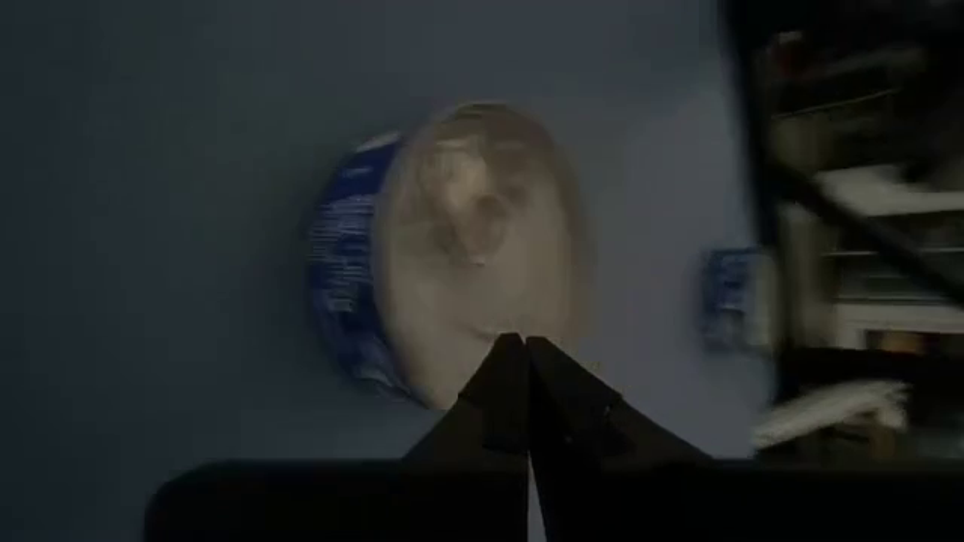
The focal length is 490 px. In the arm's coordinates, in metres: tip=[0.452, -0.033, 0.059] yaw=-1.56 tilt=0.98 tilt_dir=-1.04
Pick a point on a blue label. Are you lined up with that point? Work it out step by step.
Blue label: at (339, 235)
Spot straight below the gripper: (457, 356)
Error right in the image: about -0.024 m
Error up in the image: about 0.029 m
Image right, in the arm's axes = (cos(yaw), sin(yaw)) = (cos(-1.56), sin(-1.56)) = (0.011, -1.000)
Image up, in the arm's axes = (-sin(yaw), cos(yaw)) = (1.000, 0.011)
Move = error right * image right + error up * image up = -0.024 * (0.011, -1.000) + 0.029 * (1.000, 0.011) = (0.029, 0.024) m
New position = tip + move = (0.452, -0.033) + (0.029, 0.024) = (0.481, -0.009) m
Distance to move = sqrt(0.029^2 + 0.024^2) = 0.038 m
Lined up (within 0.02 m)? 0.038 >= 0.02, so no
